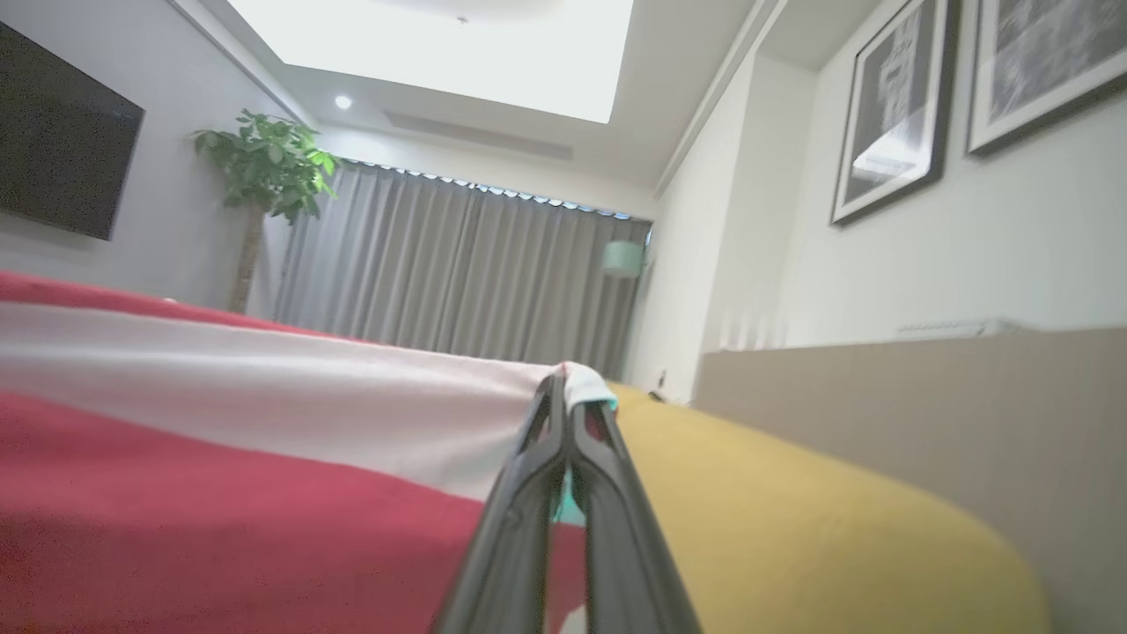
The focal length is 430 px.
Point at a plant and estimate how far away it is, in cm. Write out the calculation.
Pixel: (271, 161)
Endpoints: (253, 202), (277, 117)
Apparent size = √((277 - 253)² + (202 - 117)²) = 88 px
Real size ≈ 57.6 cm
Distance = focal length · real size / apparent size = 430 · 57.6 / 88 = 281.5 cm
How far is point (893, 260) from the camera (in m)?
1.126
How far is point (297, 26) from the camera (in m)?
2.419
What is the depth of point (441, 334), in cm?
355.9
